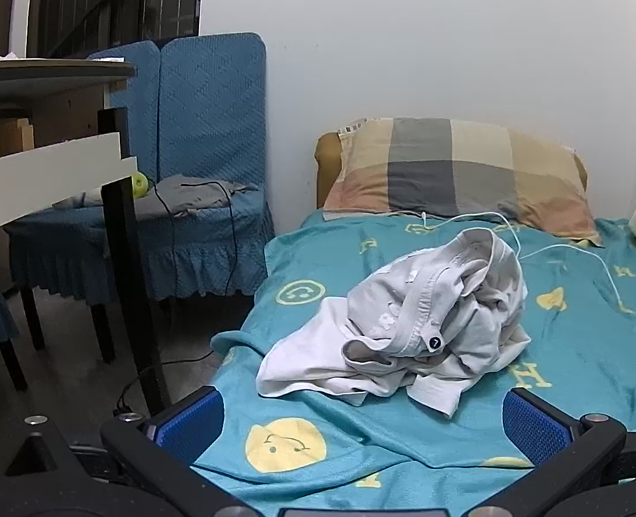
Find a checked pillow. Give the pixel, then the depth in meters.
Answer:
[454,173], 1.093 meters

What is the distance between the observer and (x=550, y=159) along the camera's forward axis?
111.2 centimetres

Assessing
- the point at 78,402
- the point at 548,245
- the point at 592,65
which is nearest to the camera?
the point at 548,245

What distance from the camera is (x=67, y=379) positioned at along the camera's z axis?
1105 mm

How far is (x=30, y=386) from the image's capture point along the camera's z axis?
3.469 ft

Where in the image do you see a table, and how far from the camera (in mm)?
(11, 162), 477 mm

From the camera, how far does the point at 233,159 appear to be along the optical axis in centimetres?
140.8

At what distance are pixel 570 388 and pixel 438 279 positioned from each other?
0.197 metres

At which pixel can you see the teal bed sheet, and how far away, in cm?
[582, 348], 47.1 cm

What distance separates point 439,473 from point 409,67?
4.199 ft

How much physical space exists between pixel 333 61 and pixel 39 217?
1031 millimetres

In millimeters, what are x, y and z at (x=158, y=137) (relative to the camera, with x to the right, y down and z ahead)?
(-539, -409, 1359)

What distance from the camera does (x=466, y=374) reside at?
1.264 feet

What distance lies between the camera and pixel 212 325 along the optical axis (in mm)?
1356

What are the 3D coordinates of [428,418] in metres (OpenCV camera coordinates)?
(0.101, 0.148, 0.377)

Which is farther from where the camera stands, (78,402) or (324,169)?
(324,169)

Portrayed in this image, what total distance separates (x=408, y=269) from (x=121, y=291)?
0.651 meters

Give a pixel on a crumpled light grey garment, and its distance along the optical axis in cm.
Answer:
(407, 325), 38.9 cm

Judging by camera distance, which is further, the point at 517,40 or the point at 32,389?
the point at 517,40

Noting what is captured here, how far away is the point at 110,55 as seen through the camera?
4.259ft

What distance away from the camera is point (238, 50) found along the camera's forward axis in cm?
132.2
